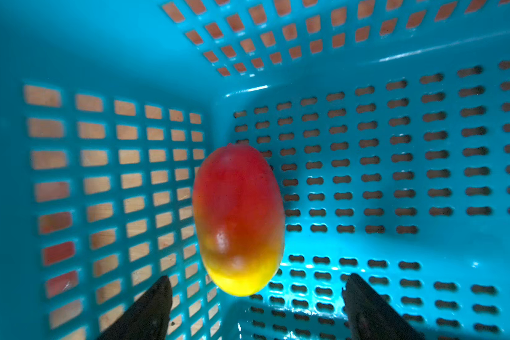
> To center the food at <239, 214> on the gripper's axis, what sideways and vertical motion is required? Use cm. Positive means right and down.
-0.8, -2.6
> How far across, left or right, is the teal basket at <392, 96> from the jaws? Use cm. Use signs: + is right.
+7.3
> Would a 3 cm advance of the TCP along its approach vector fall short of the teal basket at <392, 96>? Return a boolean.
true
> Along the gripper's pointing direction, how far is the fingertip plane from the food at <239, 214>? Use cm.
1.4
